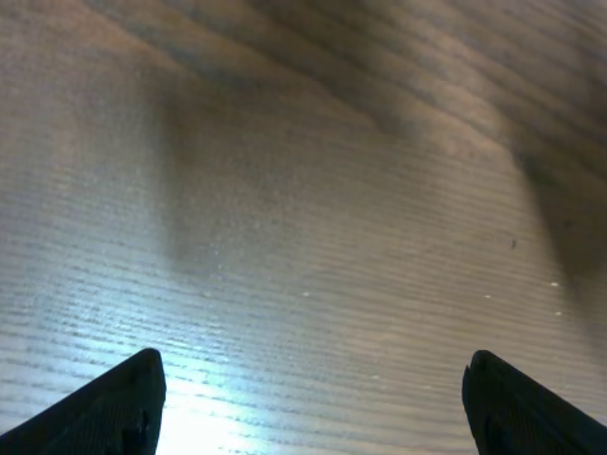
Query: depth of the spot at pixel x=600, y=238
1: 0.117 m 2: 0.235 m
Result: 2
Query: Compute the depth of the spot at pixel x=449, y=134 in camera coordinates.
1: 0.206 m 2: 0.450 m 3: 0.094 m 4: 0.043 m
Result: 1
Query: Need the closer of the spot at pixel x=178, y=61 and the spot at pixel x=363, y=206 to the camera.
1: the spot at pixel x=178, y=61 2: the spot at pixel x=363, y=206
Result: 1
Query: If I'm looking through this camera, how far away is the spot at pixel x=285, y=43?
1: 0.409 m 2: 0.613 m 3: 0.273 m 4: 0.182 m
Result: 4
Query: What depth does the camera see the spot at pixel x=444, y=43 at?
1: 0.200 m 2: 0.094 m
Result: 1
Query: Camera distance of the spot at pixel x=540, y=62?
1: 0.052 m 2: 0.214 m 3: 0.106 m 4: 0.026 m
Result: 2
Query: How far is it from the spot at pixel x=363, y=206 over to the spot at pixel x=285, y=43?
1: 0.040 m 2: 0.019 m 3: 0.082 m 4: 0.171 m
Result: 3
